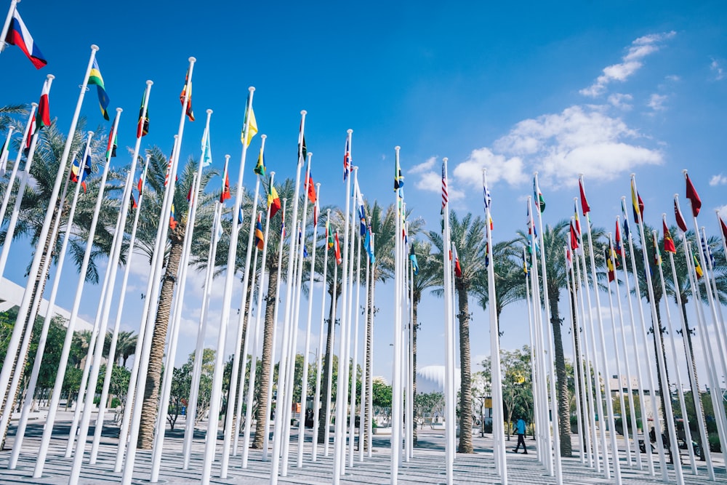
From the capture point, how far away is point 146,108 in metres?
11.5

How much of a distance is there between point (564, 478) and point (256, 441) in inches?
555

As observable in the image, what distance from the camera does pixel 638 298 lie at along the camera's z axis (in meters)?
13.8

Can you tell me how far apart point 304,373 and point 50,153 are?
514 inches

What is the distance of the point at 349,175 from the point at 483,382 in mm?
50305

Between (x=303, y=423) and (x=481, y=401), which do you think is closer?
(x=303, y=423)

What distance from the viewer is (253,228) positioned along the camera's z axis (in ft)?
46.9

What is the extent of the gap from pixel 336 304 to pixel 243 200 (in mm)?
7619

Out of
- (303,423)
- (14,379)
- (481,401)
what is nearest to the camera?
(14,379)

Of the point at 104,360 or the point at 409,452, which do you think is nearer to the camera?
the point at 409,452

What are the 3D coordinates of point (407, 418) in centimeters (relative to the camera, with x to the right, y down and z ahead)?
(176, 704, 1870)

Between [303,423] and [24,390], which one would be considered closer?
[303,423]

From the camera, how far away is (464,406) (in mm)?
25016

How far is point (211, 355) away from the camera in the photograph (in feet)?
171

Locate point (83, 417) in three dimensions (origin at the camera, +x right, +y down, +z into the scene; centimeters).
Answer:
(-574, 357, 958)

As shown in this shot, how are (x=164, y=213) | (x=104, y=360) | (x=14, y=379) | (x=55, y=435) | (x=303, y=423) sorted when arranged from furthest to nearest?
(x=104, y=360) → (x=55, y=435) → (x=303, y=423) → (x=14, y=379) → (x=164, y=213)

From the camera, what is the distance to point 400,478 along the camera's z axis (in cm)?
1305

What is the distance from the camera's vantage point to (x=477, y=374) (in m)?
57.5

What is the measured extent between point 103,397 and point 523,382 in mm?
39538

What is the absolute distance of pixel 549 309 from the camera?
86.4ft

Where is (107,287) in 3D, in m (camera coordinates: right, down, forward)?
(-6.25, 1.10, 11.44)

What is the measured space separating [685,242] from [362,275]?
1627 cm

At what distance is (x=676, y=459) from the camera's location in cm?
1201
